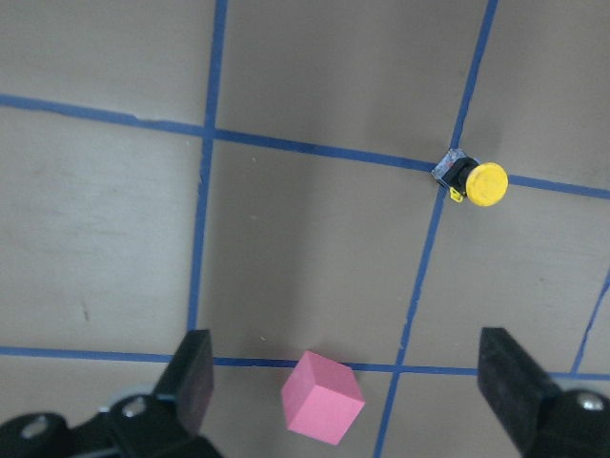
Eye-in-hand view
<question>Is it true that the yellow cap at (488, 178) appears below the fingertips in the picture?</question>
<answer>no</answer>
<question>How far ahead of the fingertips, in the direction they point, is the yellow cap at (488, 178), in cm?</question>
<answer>23.9</answer>
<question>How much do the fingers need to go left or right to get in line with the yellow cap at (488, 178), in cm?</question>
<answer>right by 13.4</answer>
